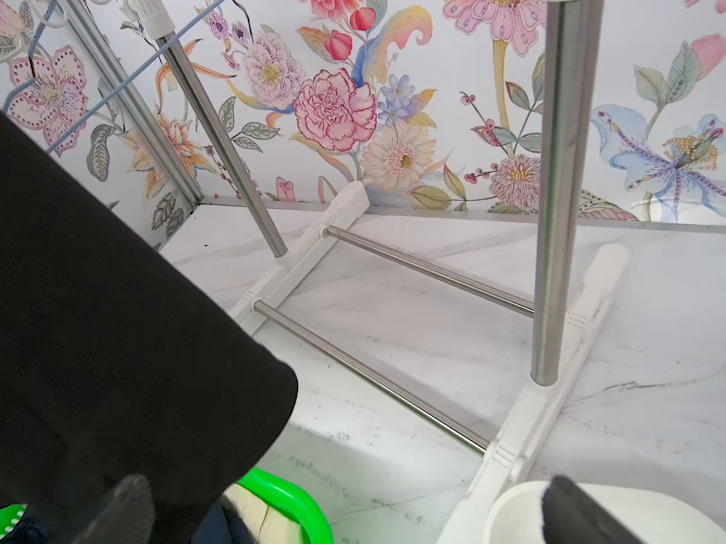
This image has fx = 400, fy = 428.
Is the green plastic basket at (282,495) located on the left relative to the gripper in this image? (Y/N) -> Y
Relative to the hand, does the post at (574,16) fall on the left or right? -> right
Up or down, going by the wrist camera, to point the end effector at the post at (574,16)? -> up
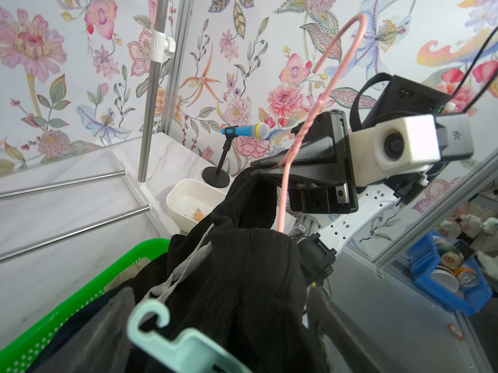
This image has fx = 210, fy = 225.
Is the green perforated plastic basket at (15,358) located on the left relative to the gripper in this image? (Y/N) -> Y
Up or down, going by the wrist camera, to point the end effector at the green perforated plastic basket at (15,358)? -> down
